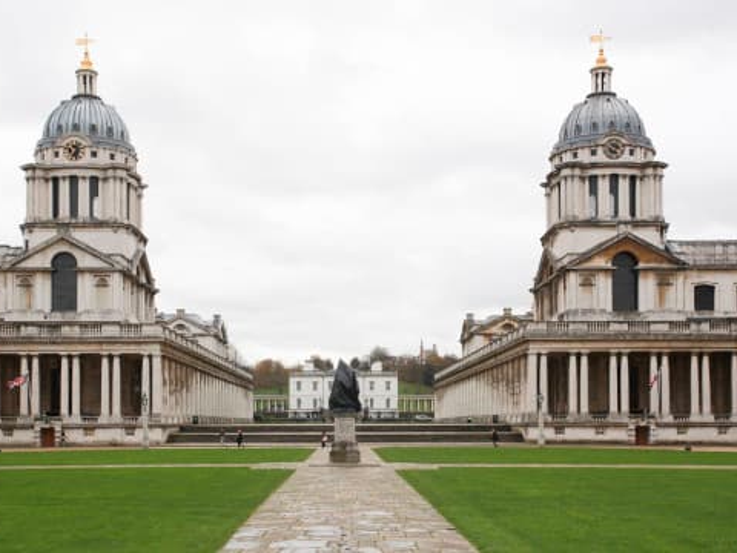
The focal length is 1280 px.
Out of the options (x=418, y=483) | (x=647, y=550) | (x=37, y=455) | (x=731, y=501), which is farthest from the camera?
(x=37, y=455)

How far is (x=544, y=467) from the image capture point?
5323 centimetres

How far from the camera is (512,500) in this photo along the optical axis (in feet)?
117

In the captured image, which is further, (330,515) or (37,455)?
(37,455)

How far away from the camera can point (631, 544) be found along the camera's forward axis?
25410mm

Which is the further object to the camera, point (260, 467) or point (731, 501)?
point (260, 467)

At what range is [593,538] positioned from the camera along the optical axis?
26.3 metres

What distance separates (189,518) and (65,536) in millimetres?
4319

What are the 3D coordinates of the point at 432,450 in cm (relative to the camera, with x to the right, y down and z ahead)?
(356, 975, 7170)

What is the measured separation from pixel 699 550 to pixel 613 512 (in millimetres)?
7418

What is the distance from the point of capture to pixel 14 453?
7395 centimetres

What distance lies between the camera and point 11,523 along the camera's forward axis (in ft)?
95.9

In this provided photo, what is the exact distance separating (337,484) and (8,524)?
14.2m

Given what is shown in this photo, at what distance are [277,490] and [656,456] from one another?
32.8m

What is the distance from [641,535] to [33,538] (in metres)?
12.6

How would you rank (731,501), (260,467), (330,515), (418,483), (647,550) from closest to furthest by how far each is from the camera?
(647,550) < (330,515) < (731,501) < (418,483) < (260,467)

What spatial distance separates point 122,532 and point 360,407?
33.3 m

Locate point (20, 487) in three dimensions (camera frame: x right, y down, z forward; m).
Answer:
(-11.12, 6.75, 40.77)

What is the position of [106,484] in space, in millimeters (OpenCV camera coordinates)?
(-8632, 6863, 42101)

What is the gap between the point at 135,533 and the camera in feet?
88.6

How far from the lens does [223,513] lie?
31.1m

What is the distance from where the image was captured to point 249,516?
99.4 ft

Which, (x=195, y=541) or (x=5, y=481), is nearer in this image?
(x=195, y=541)
